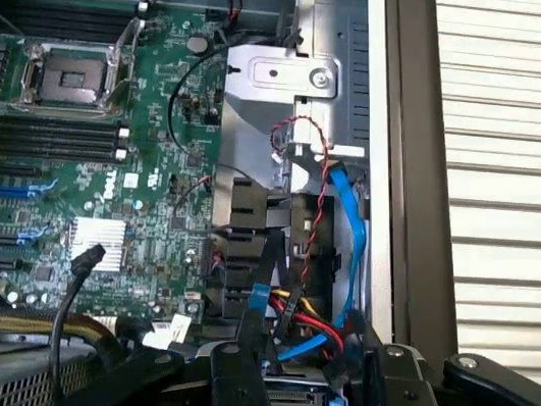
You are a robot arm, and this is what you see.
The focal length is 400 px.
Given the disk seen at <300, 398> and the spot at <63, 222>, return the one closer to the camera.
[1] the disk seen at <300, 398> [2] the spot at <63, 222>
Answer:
1
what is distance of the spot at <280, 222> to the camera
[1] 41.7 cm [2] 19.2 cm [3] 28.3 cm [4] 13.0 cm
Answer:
3
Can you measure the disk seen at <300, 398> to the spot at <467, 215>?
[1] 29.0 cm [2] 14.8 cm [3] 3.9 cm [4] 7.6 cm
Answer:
1
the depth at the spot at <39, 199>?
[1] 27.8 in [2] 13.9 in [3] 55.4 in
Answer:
2
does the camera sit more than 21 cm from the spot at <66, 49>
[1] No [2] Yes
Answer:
2
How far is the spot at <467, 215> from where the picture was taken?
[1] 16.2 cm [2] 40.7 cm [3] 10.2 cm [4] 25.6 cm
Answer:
2
